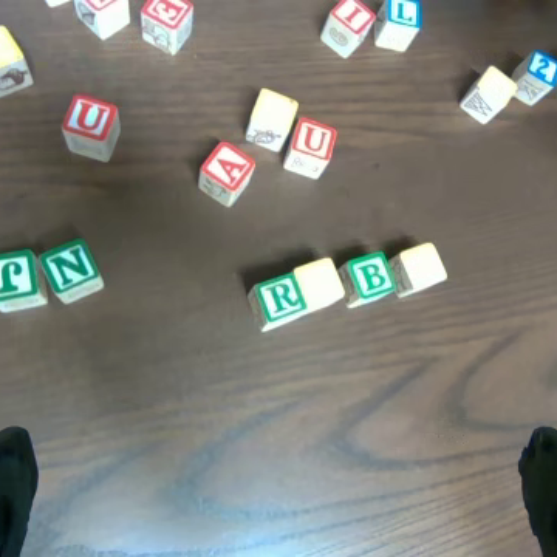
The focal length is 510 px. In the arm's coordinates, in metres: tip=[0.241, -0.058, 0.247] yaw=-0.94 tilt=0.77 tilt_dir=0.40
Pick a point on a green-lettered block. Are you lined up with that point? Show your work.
Green-lettered block: pixel (70, 268)
Going straight down, the gripper lands at: (188, 436)
Gap right in the picture: about -0.082 m
Gap up in the picture: about 0.101 m
Picture right, in the arm's axes = (cos(yaw), sin(yaw)) = (cos(-0.94), sin(-0.94)) = (0.590, -0.808)
Picture up, in the arm's axes = (-sin(yaw), cos(yaw)) = (0.808, 0.590)
Move = gap right * picture right + gap up * picture up = -0.082 * (0.590, -0.808) + 0.101 * (0.808, 0.590) = (0.033, 0.126) m
Target = tip + move = (0.241, -0.058) + (0.033, 0.126) = (0.274, 0.068) m
Length of the move = sqrt(0.033^2 + 0.126^2) = 0.130 m
Lined up (within 0.02 m)? 0.130 >= 0.02, so no
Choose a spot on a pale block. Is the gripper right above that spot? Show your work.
Pale block: pixel (276, 109)
Going straight down, the gripper lands at: (188, 436)
Gap right in the picture: about 0.049 m
Gap up in the picture: about 0.234 m
Picture right, in the arm's axes = (cos(yaw), sin(yaw)) = (cos(-0.94), sin(-0.94)) = (0.590, -0.808)
Picture up, in the arm's axes = (-sin(yaw), cos(yaw)) = (0.808, 0.590)
Move = gap right * picture right + gap up * picture up = 0.049 * (0.590, -0.808) + 0.234 * (0.808, 0.590) = (0.218, 0.098) m
Target = tip + move = (0.241, -0.058) + (0.218, 0.098) = (0.459, 0.040) m
Length of the move = sqrt(0.218^2 + 0.098^2) = 0.239 m
Lined up (within 0.02 m)? 0.239 >= 0.02, so no
